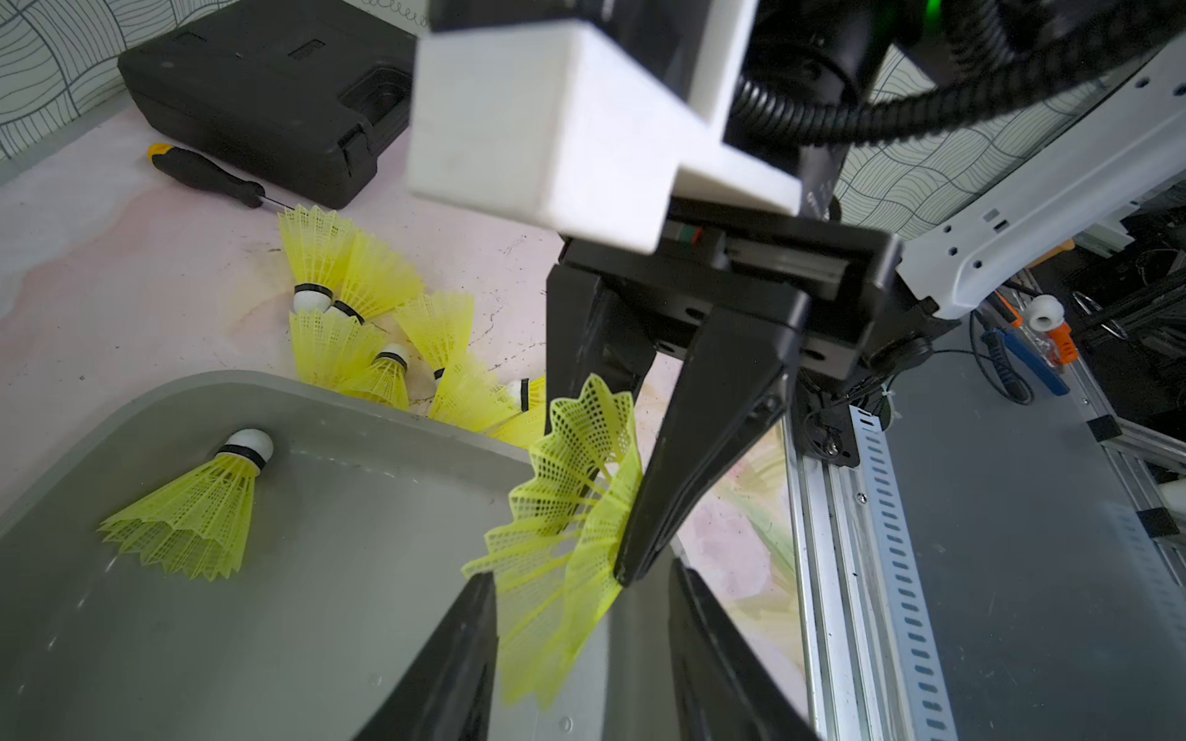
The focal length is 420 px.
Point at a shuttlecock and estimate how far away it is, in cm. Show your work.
Position in the image: (187, 526)
Edge pixels: (179, 477), (240, 568)
Size in the image = √((240 - 179)² + (568 - 477)²) = 110 px
True size ≈ 5.7 cm
Depth = focal length · true size / size in the image = 420 · 5.7 / 110 = 21.8 cm
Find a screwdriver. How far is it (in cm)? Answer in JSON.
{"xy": [175, 160], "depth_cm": 35.2}
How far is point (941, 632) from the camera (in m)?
0.373
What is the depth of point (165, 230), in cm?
34.4
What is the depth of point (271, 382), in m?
0.251
